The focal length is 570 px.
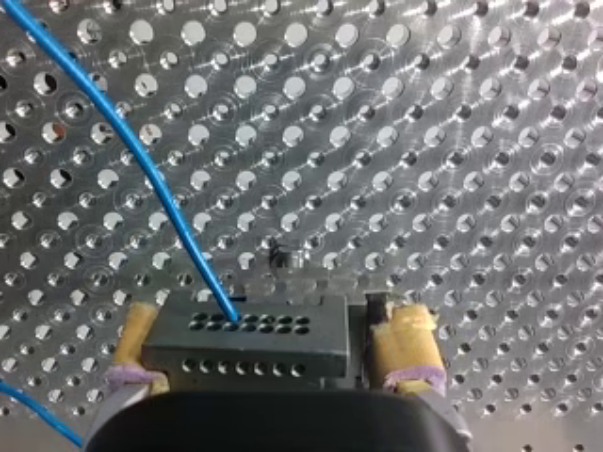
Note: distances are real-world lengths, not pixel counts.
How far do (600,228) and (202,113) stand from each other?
19.1cm

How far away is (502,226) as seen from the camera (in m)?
0.270

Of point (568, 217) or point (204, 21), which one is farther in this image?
point (568, 217)

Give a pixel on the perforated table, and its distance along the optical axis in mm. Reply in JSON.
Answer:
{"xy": [481, 142], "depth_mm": 252}

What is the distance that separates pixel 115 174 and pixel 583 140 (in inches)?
8.01

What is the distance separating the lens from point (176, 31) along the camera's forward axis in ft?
0.728

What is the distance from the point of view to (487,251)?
10.79 inches

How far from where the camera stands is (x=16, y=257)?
25.6 centimetres

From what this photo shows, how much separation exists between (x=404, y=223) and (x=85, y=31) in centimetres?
15.7

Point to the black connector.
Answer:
(247,343)

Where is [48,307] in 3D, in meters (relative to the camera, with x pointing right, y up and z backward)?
(-0.123, -0.040, -0.268)

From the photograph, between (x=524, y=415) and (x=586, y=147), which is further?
(x=524, y=415)

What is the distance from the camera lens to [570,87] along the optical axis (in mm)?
245

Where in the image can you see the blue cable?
(144, 159)

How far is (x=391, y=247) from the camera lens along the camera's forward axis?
26.9 centimetres

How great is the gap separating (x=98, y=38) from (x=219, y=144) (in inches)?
2.44

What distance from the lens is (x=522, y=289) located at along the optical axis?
0.933 feet

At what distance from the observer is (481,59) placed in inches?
9.32

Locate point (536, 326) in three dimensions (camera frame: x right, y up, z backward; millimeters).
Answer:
(119, -51, -295)
